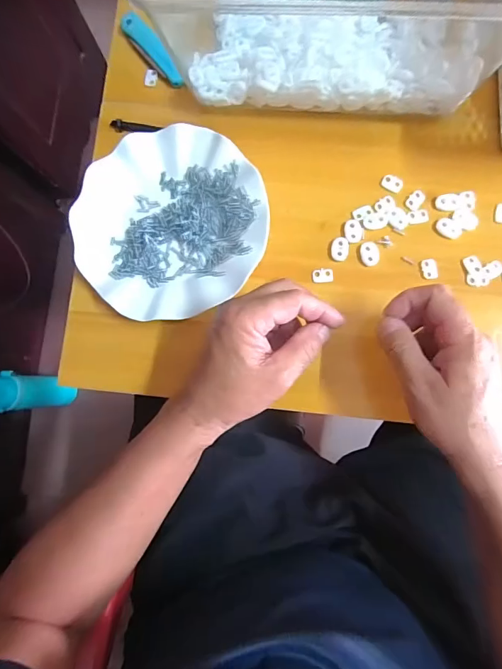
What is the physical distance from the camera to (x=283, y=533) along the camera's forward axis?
0.404 meters

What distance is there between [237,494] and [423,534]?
0.667 ft

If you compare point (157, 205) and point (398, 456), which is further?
point (398, 456)

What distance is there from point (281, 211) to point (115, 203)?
6.45 inches

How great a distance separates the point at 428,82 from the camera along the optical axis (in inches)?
14.12

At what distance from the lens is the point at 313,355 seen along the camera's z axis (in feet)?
0.962

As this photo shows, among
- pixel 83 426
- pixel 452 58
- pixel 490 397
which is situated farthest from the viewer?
pixel 83 426

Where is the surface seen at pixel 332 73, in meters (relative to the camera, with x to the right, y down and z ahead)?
(0.073, -0.234, 0.362)

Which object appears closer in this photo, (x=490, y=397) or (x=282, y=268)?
(x=490, y=397)

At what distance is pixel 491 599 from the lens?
29.5 centimetres

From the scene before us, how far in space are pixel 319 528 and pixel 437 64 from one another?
1.490ft

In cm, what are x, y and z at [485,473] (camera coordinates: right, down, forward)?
(15.6, 9.2, 26.8)

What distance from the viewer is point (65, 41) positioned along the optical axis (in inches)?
30.22

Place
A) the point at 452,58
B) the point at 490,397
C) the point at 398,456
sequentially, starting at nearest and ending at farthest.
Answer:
the point at 490,397, the point at 452,58, the point at 398,456

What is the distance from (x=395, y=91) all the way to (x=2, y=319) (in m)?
0.832

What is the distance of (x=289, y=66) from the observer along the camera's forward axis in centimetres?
37.7

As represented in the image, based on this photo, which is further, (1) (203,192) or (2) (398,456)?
(2) (398,456)

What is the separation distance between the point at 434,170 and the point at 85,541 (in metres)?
0.439

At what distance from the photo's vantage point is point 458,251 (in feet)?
1.243

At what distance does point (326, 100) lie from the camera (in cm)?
37.5

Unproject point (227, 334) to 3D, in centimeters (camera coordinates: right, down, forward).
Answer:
(-1.6, 0.0, 27.9)

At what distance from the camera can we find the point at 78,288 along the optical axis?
0.393m

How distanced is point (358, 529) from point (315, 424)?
43.1 cm
